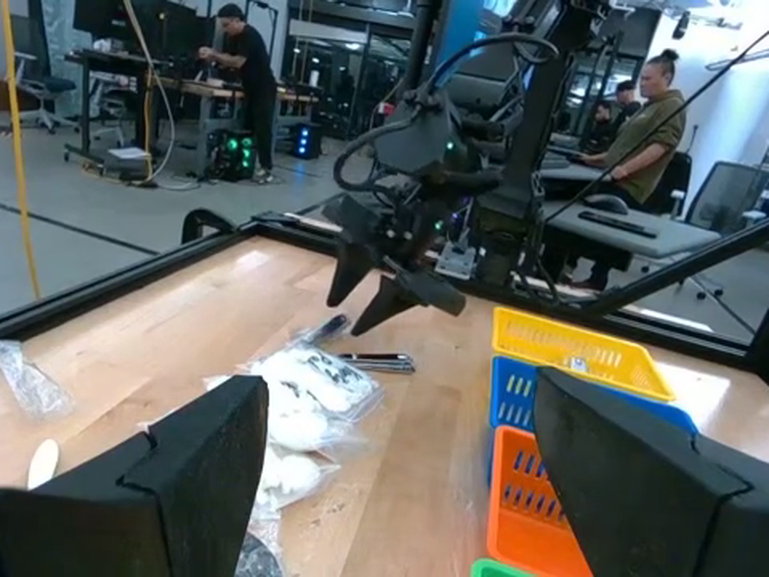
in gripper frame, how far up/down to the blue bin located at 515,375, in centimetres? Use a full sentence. The gripper's vertical error to the blue bin located at 515,375, expressed in its own frame, is 15.9 centimetres down.
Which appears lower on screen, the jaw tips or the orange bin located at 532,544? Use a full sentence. In the camera image, the orange bin located at 532,544 appears lower than the jaw tips.
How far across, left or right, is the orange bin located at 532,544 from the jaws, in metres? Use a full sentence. Lining my fingers up with the orange bin located at 532,544 takes a sideways move of 0.105 metres right.
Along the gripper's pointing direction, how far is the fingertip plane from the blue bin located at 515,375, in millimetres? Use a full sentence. Ignoring sideways offset, the blue bin located at 515,375 is ahead of the fingertips along the gripper's axis by 293 millimetres.
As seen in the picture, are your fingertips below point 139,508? No.
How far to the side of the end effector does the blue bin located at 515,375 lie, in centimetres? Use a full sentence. Taken left-right from the claw, the blue bin located at 515,375 is located 12.8 centimetres right.
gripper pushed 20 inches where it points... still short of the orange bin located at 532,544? no
